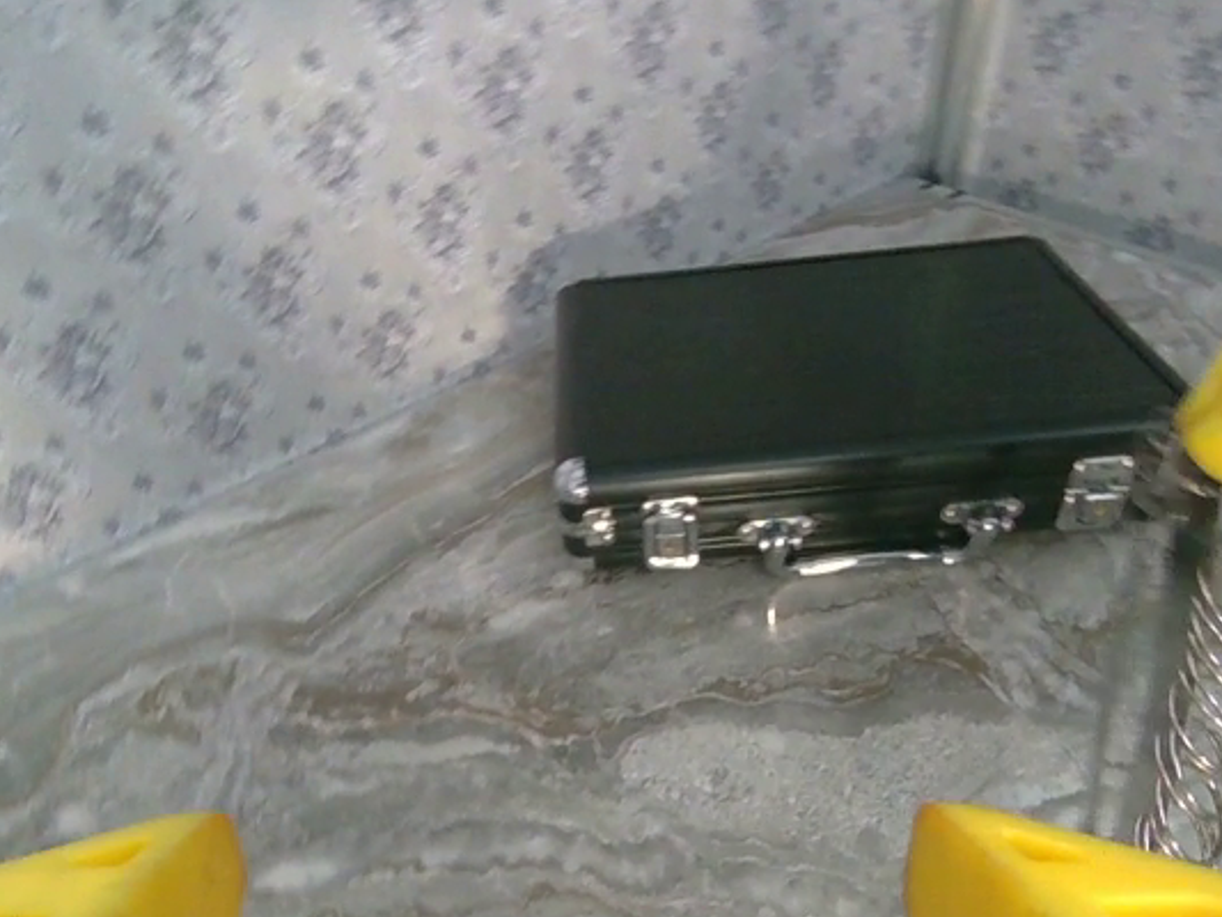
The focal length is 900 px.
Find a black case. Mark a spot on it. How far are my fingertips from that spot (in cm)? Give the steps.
Where the fingertips would meet: at (569, 860), depth ≈ 9.3 cm
Black case: at (817, 416), depth ≈ 42.6 cm
Ahead = object depth - fingertip depth = 42.6 - 9.3 = 33.3 cm
Right of the fingertips ≈ 12.2 cm
Down from the fingertips ≈ -8.5 cm
Straight-line distance = sqrt(ahead^2 + right^2 + down^2) = sqrt(33.3^2 + 12.2^2 + (-8.5)^2) = 36.5 cm
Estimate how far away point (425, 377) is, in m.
0.620
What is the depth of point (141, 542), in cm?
52.2
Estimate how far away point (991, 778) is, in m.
0.351
